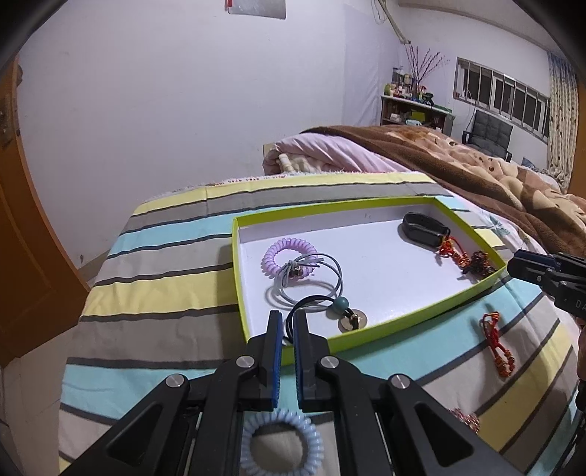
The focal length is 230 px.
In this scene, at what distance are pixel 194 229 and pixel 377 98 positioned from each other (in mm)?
2396

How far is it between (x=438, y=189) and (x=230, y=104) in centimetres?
113.3

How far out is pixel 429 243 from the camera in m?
0.243

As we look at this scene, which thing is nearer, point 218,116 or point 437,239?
point 437,239

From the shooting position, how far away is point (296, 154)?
25.75 inches

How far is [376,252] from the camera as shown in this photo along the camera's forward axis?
0.778 ft

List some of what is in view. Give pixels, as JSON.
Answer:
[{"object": "blue coil tie", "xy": [281, 447]}, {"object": "black hair tie", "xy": [311, 306]}]

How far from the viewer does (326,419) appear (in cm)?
11.0

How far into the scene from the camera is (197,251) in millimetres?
240

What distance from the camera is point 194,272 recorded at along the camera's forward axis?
0.704 feet

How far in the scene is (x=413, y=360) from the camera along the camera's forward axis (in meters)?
0.140

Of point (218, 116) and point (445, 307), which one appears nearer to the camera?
point (445, 307)

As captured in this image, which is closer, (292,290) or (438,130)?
(292,290)

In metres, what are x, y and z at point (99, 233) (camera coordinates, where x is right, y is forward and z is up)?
(-0.992, 0.863, 0.050)

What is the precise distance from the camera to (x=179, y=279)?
20.6 centimetres

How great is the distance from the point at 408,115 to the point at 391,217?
2.456 meters

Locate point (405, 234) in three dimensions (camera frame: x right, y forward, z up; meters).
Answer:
(0.141, 0.262, 0.007)

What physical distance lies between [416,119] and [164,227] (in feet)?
8.535
